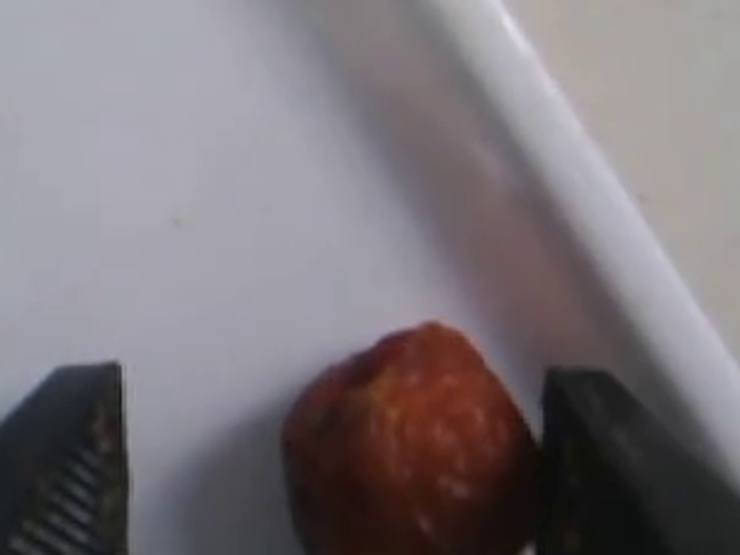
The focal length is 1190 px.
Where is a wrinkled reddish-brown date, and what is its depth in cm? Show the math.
Location: (412, 456)
Edges: (301, 537), (514, 409)
Size in pixels = sqrt((514 - 301)^2 + (537 - 409)^2) = 249 px
Actual size ≈ 2.3 cm
Distance = focal length * actual size / size in pixels = 1190 * 2.3 / 249 = 11.0 cm
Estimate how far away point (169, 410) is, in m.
0.128
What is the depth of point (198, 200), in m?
0.126
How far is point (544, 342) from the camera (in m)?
0.129
